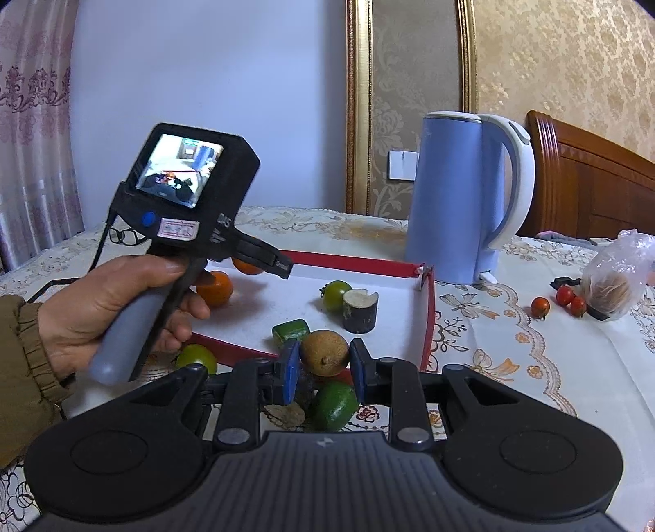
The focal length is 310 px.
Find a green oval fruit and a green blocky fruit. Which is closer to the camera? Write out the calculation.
Green oval fruit: pixel (333, 405), depth ≈ 19.3 cm
Green blocky fruit: pixel (291, 330), depth ≈ 25.9 cm
Comparison: 19.3 < 25.9
Closer: green oval fruit
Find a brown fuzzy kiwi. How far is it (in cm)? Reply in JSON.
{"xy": [325, 353], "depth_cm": 13.1}
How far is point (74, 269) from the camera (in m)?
0.44
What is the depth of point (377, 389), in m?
0.09
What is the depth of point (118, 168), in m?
1.01
